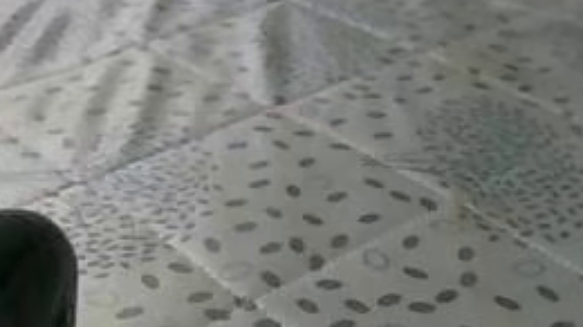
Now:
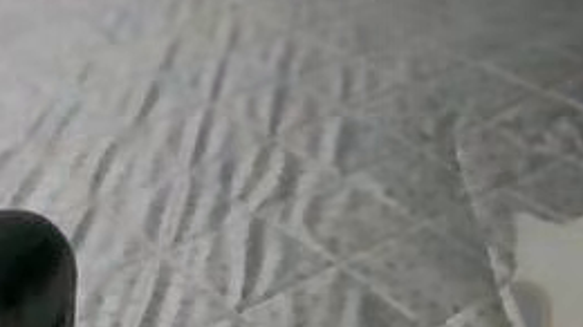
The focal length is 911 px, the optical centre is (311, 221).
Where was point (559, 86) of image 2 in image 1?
out of view
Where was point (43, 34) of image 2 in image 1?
out of view
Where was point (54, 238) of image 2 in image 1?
on the gripper
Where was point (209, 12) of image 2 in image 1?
out of view
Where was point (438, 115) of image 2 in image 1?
out of view
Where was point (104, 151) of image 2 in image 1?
out of view
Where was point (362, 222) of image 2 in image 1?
out of view
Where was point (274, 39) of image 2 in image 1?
out of view
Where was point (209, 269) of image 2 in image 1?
out of view
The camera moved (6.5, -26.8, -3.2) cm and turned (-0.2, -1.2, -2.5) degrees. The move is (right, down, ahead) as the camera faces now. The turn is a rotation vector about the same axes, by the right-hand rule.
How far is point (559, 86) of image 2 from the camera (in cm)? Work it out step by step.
Same point in image 1: out of view, so can't triangulate
Depth by eye ~ 95.9 cm
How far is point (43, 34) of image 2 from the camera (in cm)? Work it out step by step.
Same point in image 1: out of view, so can't triangulate
Depth by eye ~ 105.7 cm
